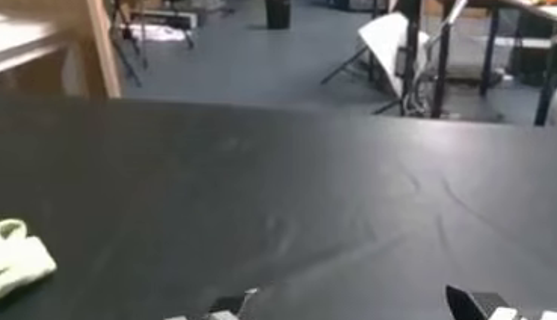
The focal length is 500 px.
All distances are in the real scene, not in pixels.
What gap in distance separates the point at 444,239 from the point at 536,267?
67 millimetres

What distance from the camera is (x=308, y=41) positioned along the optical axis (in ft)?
15.16

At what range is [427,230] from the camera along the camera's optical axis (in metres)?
0.37

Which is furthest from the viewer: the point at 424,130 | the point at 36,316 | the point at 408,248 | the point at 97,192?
the point at 424,130

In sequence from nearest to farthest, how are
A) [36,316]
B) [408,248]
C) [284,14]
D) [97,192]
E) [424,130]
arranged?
[36,316] → [408,248] → [97,192] → [424,130] → [284,14]

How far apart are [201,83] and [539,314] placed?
10.939 ft

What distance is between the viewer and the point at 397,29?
3272 millimetres

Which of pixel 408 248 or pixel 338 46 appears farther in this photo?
pixel 338 46

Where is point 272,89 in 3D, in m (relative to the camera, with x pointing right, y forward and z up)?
(-0.031, 3.341, 0.461)

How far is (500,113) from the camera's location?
2880 millimetres

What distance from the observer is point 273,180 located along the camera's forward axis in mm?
455

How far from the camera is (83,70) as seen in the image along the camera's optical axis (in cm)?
130.8

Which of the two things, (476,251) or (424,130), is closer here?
(476,251)

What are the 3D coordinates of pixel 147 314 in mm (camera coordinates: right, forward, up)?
(-79, 306, -94)

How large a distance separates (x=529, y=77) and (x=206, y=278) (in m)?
3.76

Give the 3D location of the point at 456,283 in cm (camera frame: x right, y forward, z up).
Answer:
(11.9, 31.8, -8.2)

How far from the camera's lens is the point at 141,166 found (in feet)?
1.59

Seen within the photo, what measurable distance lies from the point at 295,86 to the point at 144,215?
10.004 feet

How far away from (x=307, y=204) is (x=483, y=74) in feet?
10.51

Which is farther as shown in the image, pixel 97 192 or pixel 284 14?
pixel 284 14

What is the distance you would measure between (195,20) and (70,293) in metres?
5.34

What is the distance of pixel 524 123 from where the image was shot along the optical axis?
2746mm

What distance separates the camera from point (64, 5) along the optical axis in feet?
4.93
